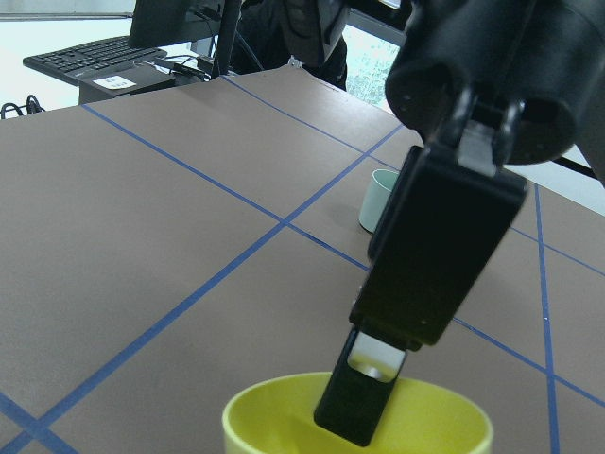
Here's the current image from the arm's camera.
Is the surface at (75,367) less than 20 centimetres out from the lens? No
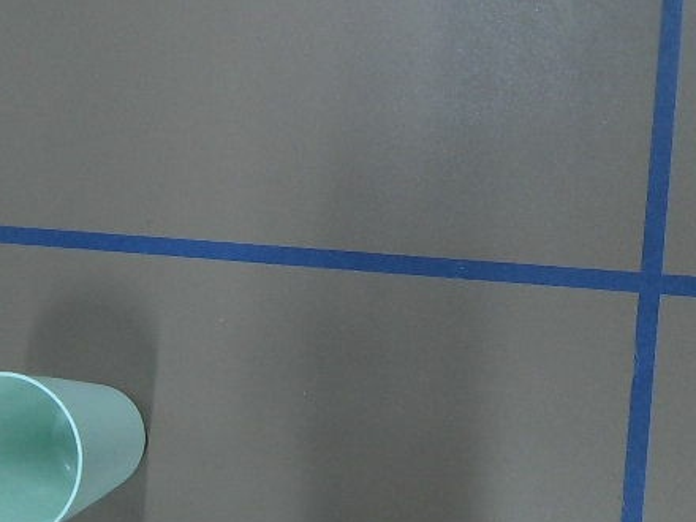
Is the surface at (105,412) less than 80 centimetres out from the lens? Yes
